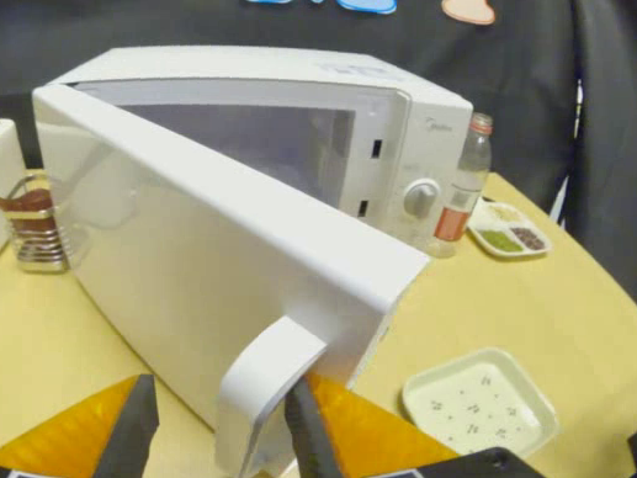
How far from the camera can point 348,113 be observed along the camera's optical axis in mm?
391

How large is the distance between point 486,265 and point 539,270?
0.366 feet

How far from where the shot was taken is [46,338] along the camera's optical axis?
32.7 cm

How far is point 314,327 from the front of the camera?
0.457ft

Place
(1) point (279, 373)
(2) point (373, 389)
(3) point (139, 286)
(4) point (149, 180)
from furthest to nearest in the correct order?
(2) point (373, 389) > (3) point (139, 286) > (4) point (149, 180) > (1) point (279, 373)

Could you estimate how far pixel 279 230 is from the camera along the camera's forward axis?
136 mm

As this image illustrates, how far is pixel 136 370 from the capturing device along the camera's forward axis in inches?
13.00

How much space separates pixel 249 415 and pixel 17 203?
40.6cm

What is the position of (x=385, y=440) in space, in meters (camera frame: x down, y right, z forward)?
(0.066, 0.023, 0.101)

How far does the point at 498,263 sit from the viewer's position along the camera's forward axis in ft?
1.94

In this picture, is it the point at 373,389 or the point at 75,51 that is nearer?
the point at 373,389

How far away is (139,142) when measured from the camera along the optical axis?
18.3 cm

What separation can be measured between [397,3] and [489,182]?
515mm

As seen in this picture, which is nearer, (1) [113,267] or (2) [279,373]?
(2) [279,373]

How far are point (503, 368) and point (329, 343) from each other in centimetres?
35.2

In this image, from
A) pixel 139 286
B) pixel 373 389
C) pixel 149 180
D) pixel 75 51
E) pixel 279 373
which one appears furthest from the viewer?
pixel 75 51

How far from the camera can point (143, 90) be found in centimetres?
29.8

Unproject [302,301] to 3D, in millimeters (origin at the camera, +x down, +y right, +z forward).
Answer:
(25, -5, 138)

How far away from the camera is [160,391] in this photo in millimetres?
315

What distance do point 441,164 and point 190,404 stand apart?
0.36 meters

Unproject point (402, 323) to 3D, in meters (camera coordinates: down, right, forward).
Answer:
(0.111, 0.102, 0.450)

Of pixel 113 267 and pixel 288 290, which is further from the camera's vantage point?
pixel 113 267

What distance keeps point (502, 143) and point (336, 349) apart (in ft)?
3.68
